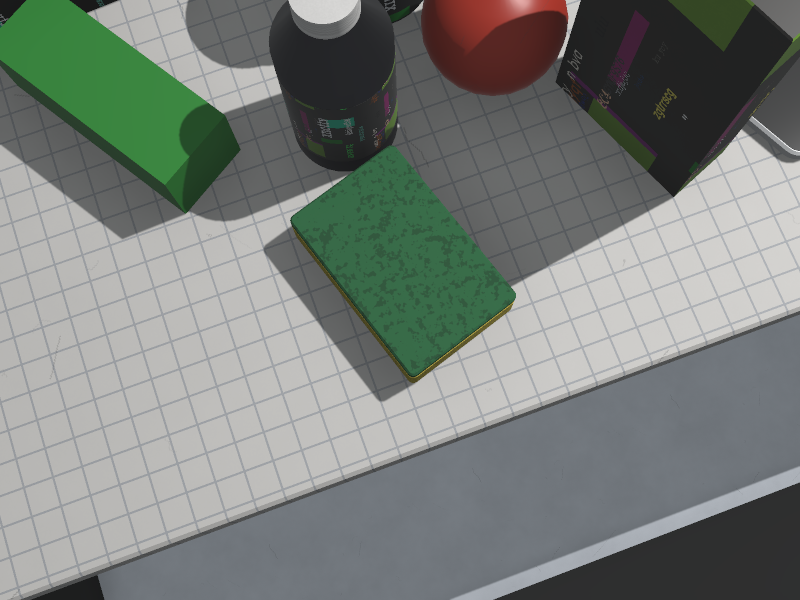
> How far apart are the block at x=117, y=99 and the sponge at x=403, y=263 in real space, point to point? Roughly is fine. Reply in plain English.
The block at x=117, y=99 and the sponge at x=403, y=263 are 17 cm apart.
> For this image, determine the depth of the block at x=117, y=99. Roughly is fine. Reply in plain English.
From the viewpoint of this photo, the block at x=117, y=99 is 50 cm away.
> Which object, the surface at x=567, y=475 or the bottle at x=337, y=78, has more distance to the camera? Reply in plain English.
Of the surface at x=567, y=475 and the bottle at x=337, y=78, the one sitting further away is the surface at x=567, y=475.
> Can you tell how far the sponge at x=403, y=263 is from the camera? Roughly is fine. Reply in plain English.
The estimated depth of the sponge at x=403, y=263 from the camera is 50 cm.
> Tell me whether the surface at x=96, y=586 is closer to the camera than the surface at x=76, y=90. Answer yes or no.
No.
